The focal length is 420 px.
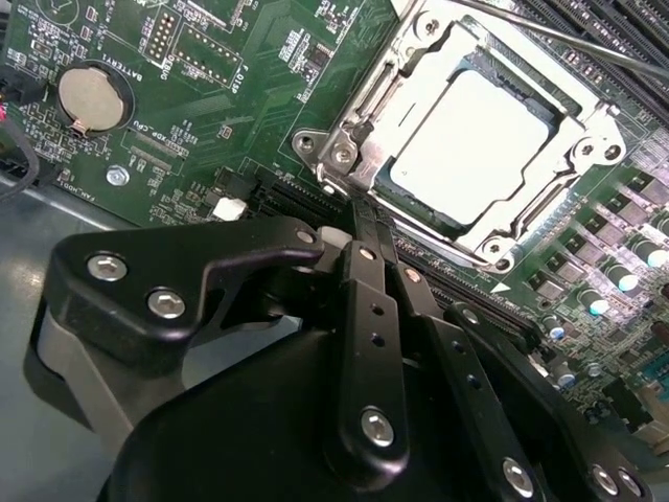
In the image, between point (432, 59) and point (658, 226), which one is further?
point (658, 226)

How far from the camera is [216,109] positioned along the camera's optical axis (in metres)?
0.139

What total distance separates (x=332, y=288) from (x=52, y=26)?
11.8 centimetres

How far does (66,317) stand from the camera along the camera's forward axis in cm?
6.7

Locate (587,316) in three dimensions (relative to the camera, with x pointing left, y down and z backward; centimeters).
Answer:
(-11.5, 3.0, -18.5)

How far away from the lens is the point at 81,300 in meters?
0.065

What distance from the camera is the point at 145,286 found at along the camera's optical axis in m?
0.072

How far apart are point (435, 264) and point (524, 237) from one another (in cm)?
3.6

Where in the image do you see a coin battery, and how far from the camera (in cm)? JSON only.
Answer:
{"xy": [94, 96], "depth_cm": 13.0}

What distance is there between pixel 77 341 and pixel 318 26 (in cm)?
10.9

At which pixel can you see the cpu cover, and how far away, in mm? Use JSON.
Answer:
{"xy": [591, 142], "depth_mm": 138}

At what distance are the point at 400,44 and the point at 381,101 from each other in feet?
0.057

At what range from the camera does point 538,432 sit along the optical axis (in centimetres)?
8.8

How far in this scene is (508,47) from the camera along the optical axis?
12.7cm

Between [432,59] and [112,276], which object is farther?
[432,59]

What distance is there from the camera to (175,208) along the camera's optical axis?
0.157 metres

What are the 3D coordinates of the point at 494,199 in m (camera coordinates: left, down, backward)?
(-0.059, -0.018, -0.149)

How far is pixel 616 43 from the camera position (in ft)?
0.419

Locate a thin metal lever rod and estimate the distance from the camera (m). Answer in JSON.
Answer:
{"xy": [564, 39], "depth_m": 0.127}
